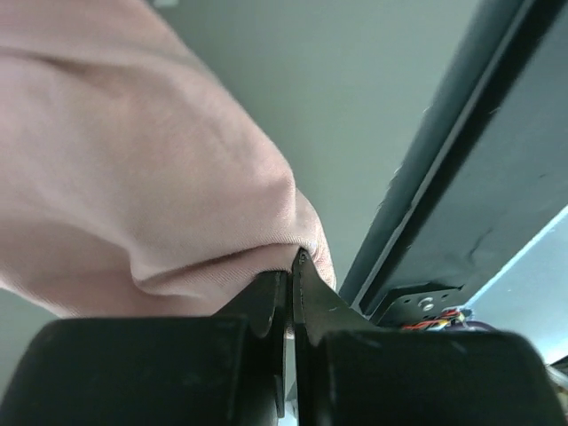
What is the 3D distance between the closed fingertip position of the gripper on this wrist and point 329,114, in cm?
6.8

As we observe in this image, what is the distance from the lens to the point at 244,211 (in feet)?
0.456

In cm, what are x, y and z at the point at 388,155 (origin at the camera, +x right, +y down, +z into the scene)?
(5.4, -3.1, 18.8)

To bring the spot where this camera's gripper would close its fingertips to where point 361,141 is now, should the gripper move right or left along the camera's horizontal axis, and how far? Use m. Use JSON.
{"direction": "right", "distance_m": 0.036}

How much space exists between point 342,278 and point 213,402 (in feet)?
0.817

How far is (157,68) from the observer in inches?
4.59

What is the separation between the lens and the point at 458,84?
167 millimetres

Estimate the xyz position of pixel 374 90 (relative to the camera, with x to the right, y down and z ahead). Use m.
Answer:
(0.039, -0.055, 0.156)

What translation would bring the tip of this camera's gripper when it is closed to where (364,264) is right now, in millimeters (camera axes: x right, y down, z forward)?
(60, 21, 130)

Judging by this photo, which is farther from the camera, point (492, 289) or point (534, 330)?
point (534, 330)

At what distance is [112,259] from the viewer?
0.544 feet

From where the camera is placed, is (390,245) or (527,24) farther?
(390,245)

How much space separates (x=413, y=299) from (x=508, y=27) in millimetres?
229

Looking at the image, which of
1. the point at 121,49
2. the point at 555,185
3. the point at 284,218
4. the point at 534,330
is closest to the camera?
the point at 121,49

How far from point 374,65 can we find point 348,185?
0.069 metres

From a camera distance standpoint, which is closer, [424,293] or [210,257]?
[210,257]

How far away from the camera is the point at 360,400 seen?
29 mm

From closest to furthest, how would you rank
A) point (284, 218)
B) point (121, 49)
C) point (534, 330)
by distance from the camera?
point (121, 49) < point (284, 218) < point (534, 330)

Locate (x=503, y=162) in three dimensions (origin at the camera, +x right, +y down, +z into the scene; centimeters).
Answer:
(13.1, -3.1, 21.0)

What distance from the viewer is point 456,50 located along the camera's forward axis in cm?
15.1

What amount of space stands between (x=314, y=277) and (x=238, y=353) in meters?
0.072

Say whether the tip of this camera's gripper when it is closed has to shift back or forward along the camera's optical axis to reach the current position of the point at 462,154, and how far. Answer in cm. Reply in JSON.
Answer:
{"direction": "forward", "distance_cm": 5.3}

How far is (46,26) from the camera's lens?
10.5cm

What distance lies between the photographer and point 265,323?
7.3cm

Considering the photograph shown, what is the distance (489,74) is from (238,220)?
0.142 m

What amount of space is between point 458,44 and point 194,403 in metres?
0.171

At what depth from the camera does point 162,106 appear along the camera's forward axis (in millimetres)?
123
